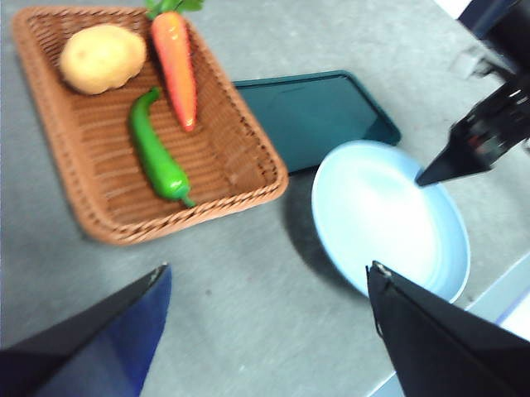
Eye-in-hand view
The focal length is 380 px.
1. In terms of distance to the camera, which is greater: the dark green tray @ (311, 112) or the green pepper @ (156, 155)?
dark green tray
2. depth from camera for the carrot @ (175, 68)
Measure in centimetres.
43.0
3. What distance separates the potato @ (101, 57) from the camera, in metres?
0.387
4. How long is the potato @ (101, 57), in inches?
3.8
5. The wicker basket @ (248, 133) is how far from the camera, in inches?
15.9
